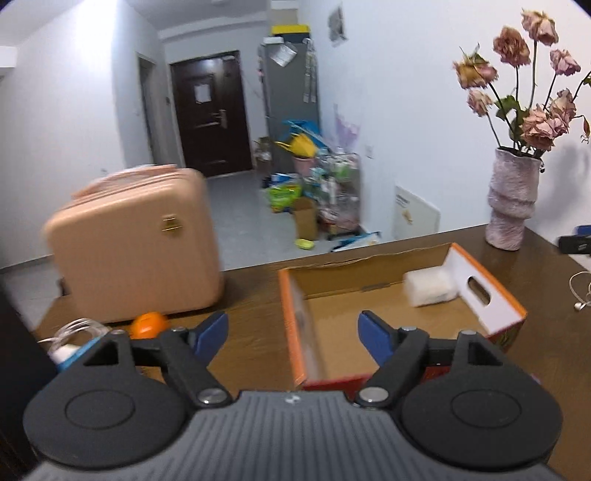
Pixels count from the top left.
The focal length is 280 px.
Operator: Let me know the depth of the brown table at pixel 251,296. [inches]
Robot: It's roughly 19.7 inches from the lens.
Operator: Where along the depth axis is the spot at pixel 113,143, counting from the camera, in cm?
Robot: It's 199.8 centimetres away.
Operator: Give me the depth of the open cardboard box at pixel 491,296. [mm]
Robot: Approximately 348 millimetres.
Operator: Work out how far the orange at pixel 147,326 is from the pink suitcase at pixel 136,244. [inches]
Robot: roughly 5.0 inches
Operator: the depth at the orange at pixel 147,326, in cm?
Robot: 37.4 centimetres, roughly.
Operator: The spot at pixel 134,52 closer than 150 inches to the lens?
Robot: Yes.
